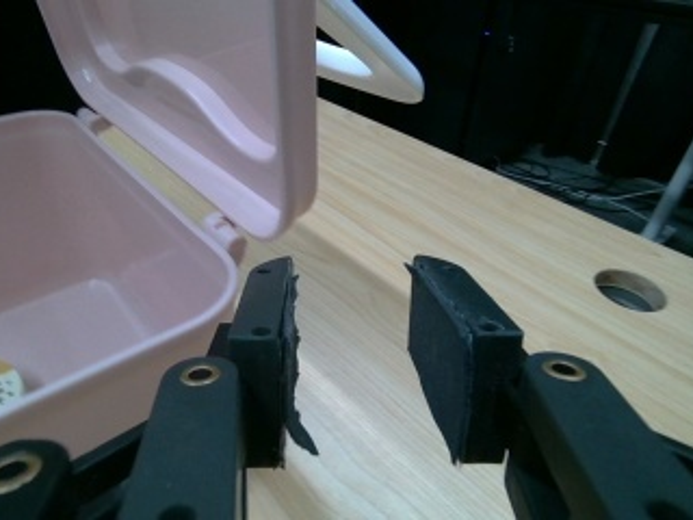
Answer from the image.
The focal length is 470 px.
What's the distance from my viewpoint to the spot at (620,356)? 31.6 cm
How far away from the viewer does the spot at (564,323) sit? 33.6 cm
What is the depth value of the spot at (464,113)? 158.2 cm
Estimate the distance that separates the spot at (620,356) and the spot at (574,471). 30.5 cm
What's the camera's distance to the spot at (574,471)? 5.4 cm
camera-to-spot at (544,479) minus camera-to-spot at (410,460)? -18.0 cm
